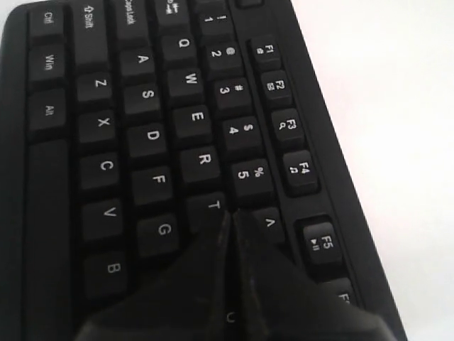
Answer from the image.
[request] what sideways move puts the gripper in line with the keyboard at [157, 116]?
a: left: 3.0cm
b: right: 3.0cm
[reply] a
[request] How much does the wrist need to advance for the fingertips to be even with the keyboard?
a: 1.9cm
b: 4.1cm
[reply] b
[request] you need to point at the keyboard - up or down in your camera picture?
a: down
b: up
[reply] b
